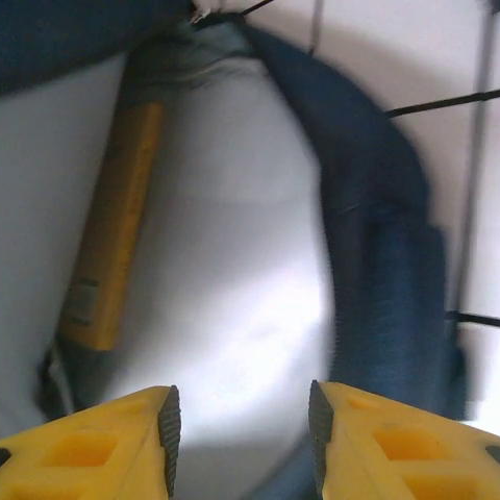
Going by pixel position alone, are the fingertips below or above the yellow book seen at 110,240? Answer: below
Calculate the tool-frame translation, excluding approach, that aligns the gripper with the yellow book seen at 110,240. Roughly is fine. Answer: left 10 cm, down 6 cm
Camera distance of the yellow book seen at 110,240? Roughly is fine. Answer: 33 cm
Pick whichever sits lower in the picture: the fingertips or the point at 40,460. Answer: the point at 40,460
